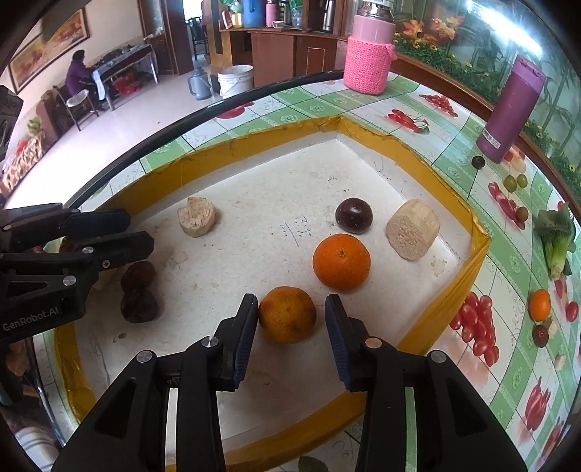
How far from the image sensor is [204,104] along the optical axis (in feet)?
5.73

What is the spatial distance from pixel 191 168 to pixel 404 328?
0.650 feet

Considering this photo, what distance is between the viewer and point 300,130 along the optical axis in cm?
19.1

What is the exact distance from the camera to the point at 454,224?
0.465 feet

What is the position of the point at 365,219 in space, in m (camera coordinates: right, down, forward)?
(0.053, -0.016, 0.149)

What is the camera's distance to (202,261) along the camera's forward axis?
15.0 cm

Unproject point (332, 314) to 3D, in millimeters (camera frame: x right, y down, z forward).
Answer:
(21, 34, 100)

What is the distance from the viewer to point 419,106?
1.012ft

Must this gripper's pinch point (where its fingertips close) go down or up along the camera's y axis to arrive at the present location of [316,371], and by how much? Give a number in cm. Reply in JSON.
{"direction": "down", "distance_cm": 4.0}

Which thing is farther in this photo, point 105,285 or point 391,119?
point 391,119

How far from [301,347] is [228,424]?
0.07 m

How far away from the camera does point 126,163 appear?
20.4 centimetres

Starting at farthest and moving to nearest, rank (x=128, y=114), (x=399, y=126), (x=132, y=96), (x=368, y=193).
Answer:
(x=132, y=96) → (x=128, y=114) → (x=399, y=126) → (x=368, y=193)

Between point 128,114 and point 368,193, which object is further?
point 128,114

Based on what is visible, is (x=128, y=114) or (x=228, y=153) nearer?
(x=228, y=153)

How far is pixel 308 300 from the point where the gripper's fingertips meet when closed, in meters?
0.02

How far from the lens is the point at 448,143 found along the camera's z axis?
9.85 inches

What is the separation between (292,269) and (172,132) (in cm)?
23.0

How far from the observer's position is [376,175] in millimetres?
195

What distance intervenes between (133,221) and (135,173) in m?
0.08

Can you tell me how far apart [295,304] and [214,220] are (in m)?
0.09

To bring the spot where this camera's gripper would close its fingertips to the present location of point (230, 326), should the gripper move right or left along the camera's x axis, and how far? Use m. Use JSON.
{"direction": "left", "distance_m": 0.026}

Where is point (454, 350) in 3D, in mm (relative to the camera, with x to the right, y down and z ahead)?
(123, 81, 117)

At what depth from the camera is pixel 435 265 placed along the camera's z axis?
0.491 feet

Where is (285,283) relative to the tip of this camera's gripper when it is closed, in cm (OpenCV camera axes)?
(-0.3, -1.0, 1.5)

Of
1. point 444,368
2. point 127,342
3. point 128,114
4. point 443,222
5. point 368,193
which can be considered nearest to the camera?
point 444,368

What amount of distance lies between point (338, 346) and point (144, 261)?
0.14 m
